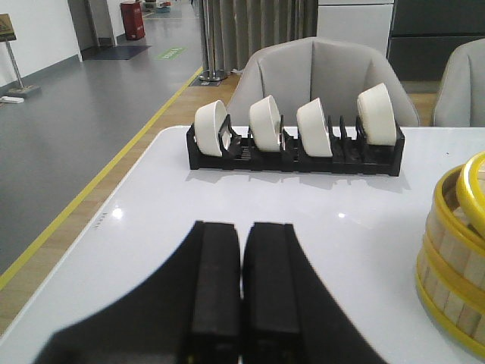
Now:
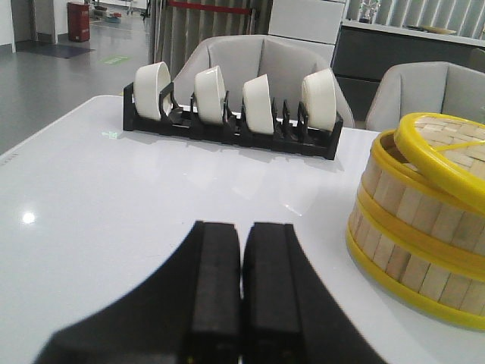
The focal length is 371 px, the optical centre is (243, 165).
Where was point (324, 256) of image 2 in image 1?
[394, 305]
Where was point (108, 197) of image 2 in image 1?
hidden
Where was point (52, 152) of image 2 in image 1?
[134, 206]
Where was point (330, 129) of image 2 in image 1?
[392, 145]
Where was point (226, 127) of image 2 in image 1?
[284, 154]
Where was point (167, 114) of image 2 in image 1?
[227, 147]
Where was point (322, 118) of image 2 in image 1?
[381, 137]
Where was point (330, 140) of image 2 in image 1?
[393, 158]
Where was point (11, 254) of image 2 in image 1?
hidden
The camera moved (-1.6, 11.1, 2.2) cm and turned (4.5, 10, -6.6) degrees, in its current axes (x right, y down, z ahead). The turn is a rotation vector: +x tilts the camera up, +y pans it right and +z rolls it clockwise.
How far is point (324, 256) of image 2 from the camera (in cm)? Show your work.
Match in image 1: (394, 305)
Lens distortion: small
Without the rotation = (394, 305) rotated by (-4.5, -10, 6.6) degrees = (309, 344)
Shift in y = 344 - 256 = 88 px
Pixels from centre = 344 - 165 = 179 px
Depth = (focal length · move down - pixels from centre · move ahead) / shift = (371 · 11.1 - 179 · 2.2) / 88 = (4118.1 - 393.8) / 88 = 3724.3 / 88 = 42.3 cm
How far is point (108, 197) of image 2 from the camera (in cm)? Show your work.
Match in image 1: hidden, so can't triangulate
Depth ≈ 47.7 cm
